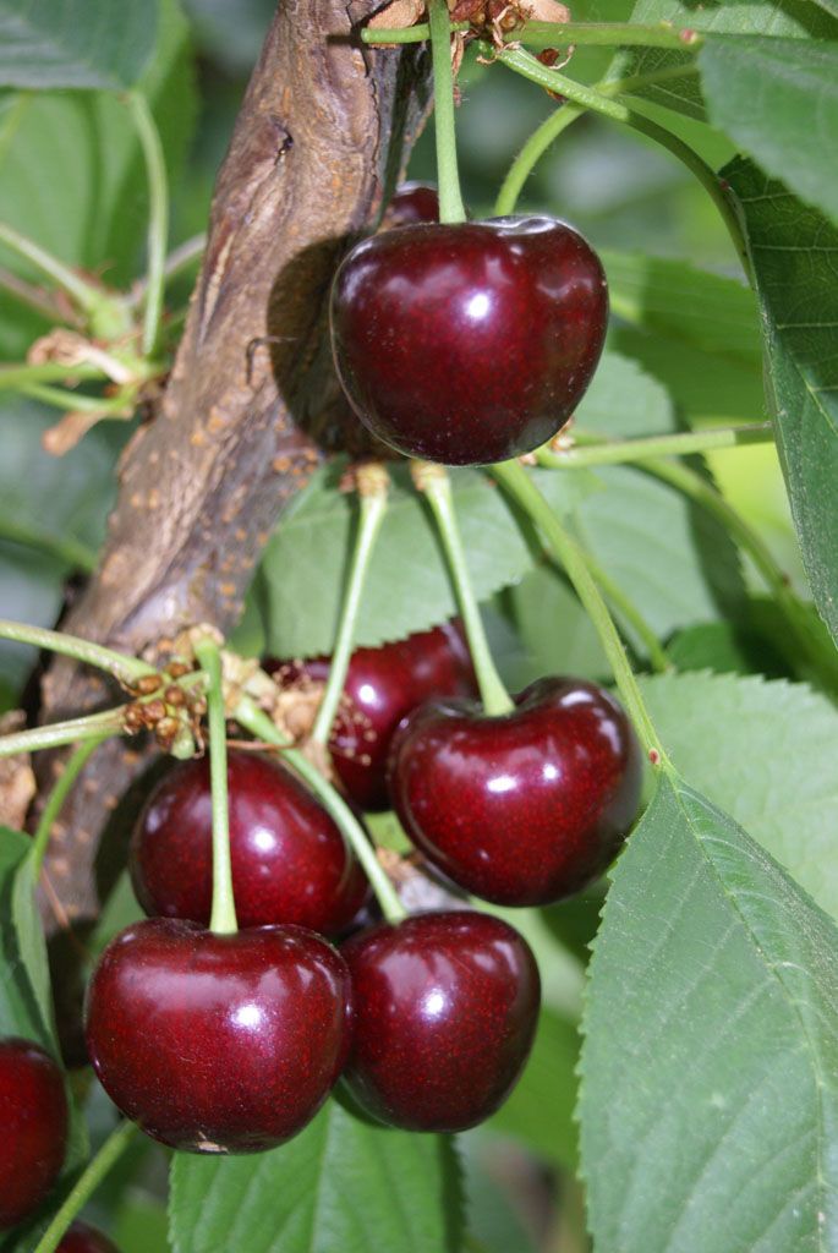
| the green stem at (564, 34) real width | 0.2cm |
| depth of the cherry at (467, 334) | 18.3cm |
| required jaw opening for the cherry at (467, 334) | 2.6cm |
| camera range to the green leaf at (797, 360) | 19.9cm |
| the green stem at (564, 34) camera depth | 19.0cm |
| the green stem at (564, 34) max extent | 3.2cm |
